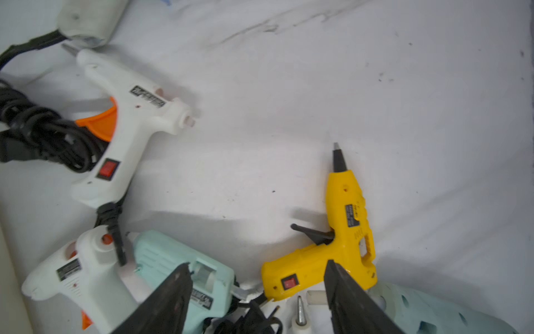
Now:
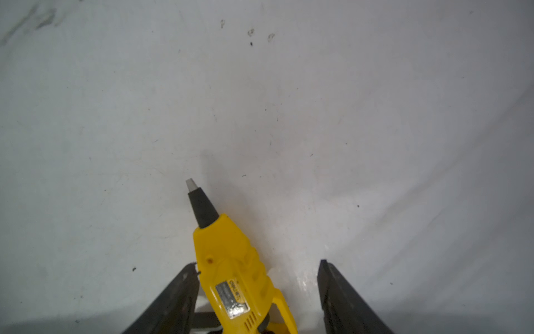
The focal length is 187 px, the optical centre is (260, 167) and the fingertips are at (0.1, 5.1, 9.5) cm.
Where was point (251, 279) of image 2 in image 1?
[363, 210]
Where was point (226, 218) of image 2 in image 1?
[351, 172]
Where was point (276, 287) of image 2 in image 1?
[369, 226]
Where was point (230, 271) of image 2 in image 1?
[355, 199]
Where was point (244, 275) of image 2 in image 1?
[361, 205]
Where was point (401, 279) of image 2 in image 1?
[432, 246]
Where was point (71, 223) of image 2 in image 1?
[245, 150]
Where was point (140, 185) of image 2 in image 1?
[295, 140]
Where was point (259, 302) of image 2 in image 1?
[364, 225]
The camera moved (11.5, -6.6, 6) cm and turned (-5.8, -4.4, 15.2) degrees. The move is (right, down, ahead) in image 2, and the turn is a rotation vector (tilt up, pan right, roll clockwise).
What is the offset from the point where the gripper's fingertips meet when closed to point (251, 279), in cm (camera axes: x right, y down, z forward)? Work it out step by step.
Same point in image 1: (363, 210)
Lens distortion: small
Without the rotation = (363, 210) rotated by (5.8, 4.4, -15.2) degrees = (387, 161)
Disparity in x = 387 − 251 = 136 px
Pixels from centre = 387 − 260 = 127 px
Depth = (focal length × move right − pixels from centre × move ahead) ÷ disparity = (187 × 11.5 − 127 × 6) ÷ 136 = (2150.5 − 762) ÷ 136 = 1388.5 ÷ 136 = 10.2 cm
Right of the camera ≈ -0.5 cm
Down from the camera ≈ 5.7 cm
Offset = (right, down, depth) − fingertips = (-0.5, 5.7, 10.2) − (0.1, 5.1, 9.5) = (-0.6, 0.6, 0.7) cm
If I closed now, would that point be between the fingertips? yes
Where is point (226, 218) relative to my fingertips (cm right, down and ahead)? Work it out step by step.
Same point in image 1: (351, 172)
Lens distortion: small
Without the rotation = (351, 172) rotated by (5.8, 4.4, -15.2) degrees = (366, 126)
Disparity in x = 366 − 226 = 140 px
Pixels from centre = 366 − 260 = 106 px
Depth = (focal length × move right − pixels from centre × move ahead) ÷ disparity = (187 × 11.5 − 106 × 6) ÷ 140 = (2150.5 − 636) ÷ 140 = 1514.5 ÷ 140 = 10.8 cm
Right of the camera ≈ -1.9 cm
Down from the camera ≈ 2.7 cm
Offset = (right, down, depth) − fingertips = (-1.9, 2.7, 10.8) − (0.1, 5.1, 9.5) = (-2.0, -2.4, 1.3) cm
If I closed now, would that point be between the fingertips? no
